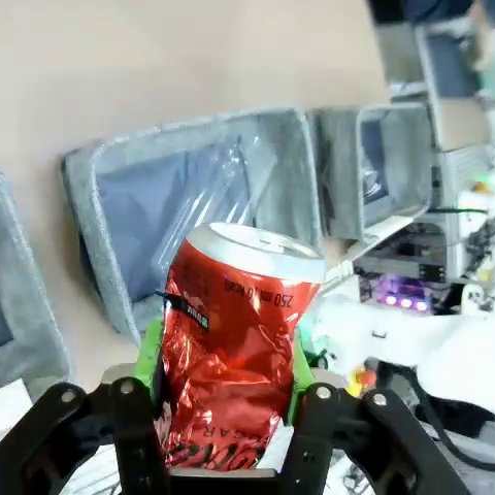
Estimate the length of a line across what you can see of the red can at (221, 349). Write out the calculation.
Real size ≈ 4.3 cm
Opposite edges: (163, 336), (292, 365)
Apparent size = √((292 − 163)² + (365 − 336)²) = 132 px
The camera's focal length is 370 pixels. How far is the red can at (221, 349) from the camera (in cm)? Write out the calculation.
Depth = focal length × real size ÷ apparent size = 370 × 4.3 ÷ 132 = 12.1 cm
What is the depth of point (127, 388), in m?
0.105
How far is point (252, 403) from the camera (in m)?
0.113
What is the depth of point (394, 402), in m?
0.097
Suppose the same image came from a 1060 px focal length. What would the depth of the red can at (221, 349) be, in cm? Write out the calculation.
Depth = focal length × real size ÷ apparent size = 1060 × 4.3 ÷ 132 = 34.5 cm
